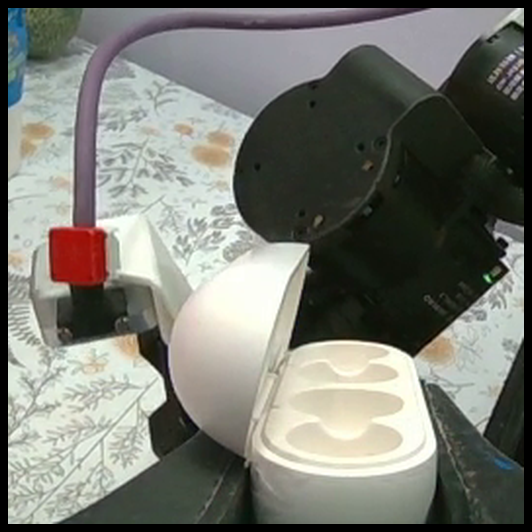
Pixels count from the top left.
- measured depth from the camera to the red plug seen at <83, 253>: 25.5 centimeters
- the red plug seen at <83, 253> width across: 1.9 centimeters
